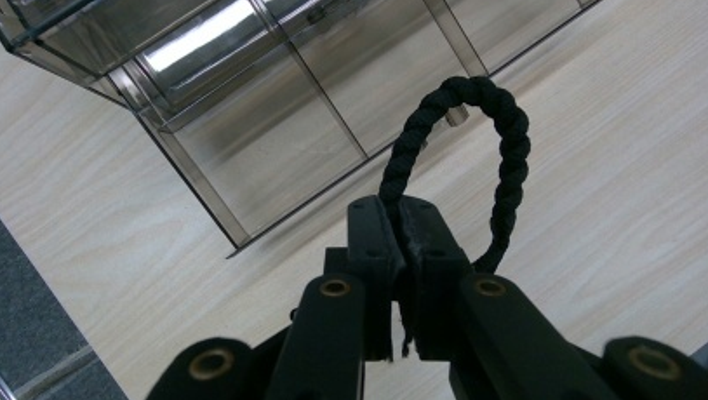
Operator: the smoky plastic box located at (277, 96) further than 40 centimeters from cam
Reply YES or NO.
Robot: NO
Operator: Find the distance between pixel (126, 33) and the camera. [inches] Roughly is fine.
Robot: 5 inches
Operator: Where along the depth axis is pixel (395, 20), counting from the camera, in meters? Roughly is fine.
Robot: 0.23 meters
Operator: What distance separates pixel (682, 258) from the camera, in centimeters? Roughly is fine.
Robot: 22 centimeters
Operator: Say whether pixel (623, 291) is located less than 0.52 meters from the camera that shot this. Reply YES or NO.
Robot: YES
